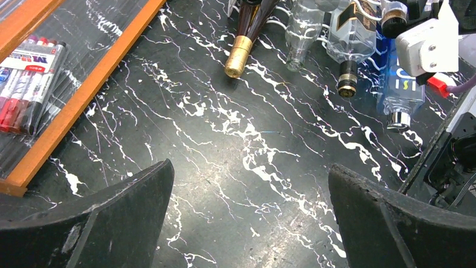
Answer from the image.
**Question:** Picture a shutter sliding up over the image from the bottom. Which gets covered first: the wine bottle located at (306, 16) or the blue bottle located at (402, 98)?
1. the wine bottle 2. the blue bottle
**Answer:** 2

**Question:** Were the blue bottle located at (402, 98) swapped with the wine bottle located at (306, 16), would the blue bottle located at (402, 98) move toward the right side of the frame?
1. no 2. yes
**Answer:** 1

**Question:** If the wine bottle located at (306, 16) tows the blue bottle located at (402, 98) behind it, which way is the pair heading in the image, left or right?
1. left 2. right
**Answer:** 1

